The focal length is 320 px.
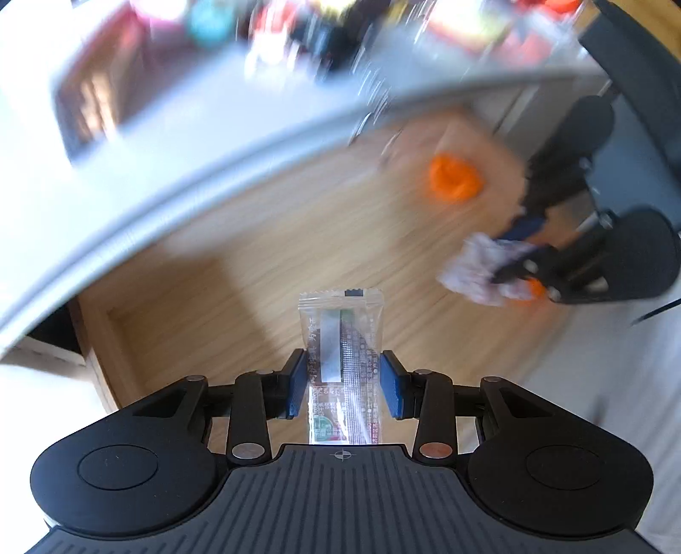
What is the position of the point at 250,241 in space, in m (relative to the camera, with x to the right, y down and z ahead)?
(-0.077, -0.035, 0.263)

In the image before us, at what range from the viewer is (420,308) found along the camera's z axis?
0.891 ft

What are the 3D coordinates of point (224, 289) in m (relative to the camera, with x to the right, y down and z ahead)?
(-0.095, 0.006, 0.249)

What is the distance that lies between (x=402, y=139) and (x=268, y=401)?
266mm

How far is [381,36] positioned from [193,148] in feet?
0.495

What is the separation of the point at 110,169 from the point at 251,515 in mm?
129

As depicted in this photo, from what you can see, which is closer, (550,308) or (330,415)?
(330,415)

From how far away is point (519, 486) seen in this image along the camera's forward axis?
0.045m

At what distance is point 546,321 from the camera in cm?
27.7

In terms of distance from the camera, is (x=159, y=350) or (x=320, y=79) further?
(x=159, y=350)

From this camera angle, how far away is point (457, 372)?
0.829 feet

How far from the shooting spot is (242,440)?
64 mm

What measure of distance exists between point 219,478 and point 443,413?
2.22 inches

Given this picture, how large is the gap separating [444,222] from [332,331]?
0.688 ft

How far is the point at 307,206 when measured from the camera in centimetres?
28.0

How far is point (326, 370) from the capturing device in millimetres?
141

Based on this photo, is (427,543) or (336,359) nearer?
(427,543)

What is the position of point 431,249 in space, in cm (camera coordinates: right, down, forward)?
(8.5, -3.1, 29.6)

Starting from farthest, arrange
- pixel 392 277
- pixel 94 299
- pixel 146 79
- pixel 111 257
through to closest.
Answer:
pixel 392 277 > pixel 94 299 > pixel 146 79 > pixel 111 257

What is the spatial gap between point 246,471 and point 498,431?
5.7 centimetres

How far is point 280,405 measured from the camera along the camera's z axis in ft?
0.316

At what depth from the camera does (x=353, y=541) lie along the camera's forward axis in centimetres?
3.8

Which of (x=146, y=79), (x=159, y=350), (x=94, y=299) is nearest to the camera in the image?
(x=146, y=79)
